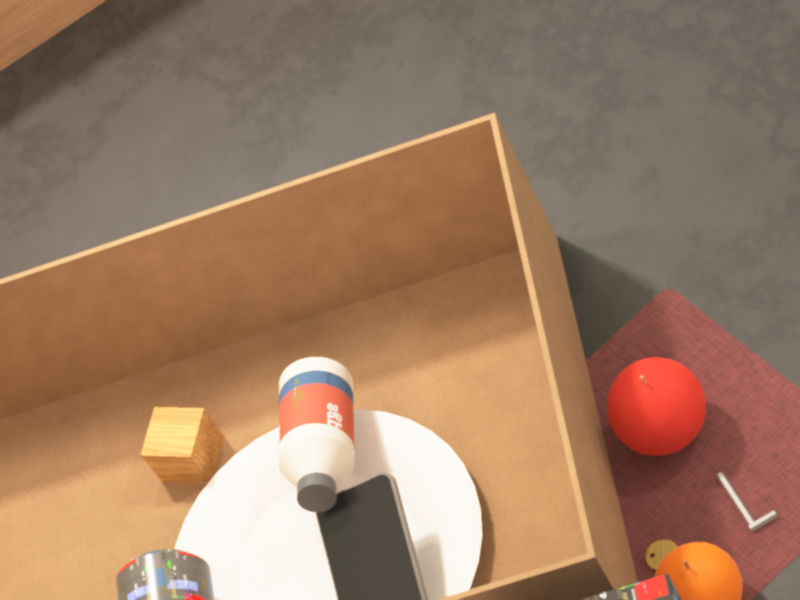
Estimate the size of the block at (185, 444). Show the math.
Actual size ≈ 6.3 cm
Opposite edges: (144, 443), (220, 446)
Size in the image = √((220 - 144)² + (446 - 443)²) = 76 px
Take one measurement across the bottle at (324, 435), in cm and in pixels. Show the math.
Actual size ≈ 5.6 cm
Opposite edges: (279, 435), (353, 435)
Size in the image = 353 - 279 = 74 px
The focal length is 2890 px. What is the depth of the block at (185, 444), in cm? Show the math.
Distance = focal length · actual size / size in the image = 2890 · 6.3 / 76 = 239.6 cm
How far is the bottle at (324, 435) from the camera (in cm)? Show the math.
Distance = focal length · actual size / size in the image = 2890 · 5.6 / 74 = 218.7 cm
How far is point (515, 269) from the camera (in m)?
2.33
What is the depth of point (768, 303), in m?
2.23
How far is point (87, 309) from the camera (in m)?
2.31
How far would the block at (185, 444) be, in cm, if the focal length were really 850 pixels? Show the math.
Distance = focal length · actual size / size in the image = 850 · 6.3 / 76 = 70.5 cm
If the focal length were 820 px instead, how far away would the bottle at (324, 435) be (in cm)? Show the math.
Distance = focal length · actual size / size in the image = 820 · 5.6 / 74 = 62.1 cm
